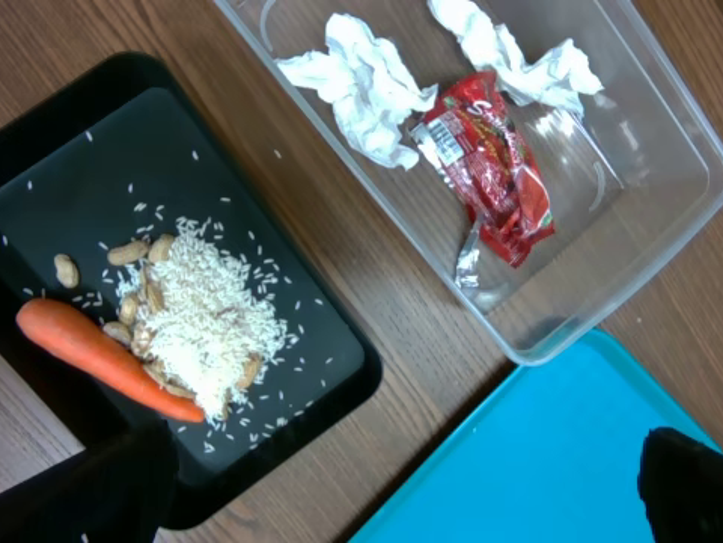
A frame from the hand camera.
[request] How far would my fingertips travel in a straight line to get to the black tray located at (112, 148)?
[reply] roughly 13.1 inches
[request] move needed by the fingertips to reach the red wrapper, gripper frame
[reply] Shift 1.7 inches to the right, 0.1 inches up and 11.1 inches forward.
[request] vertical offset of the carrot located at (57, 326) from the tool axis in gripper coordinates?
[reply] For the arm to point straight at the carrot located at (57, 326), its up/down shift in gripper coordinates is 3.7 inches down.
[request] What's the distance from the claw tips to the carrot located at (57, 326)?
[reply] 12.2 inches.
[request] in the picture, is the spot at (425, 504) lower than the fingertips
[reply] Yes.
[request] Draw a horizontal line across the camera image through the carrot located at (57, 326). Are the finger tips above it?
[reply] No.
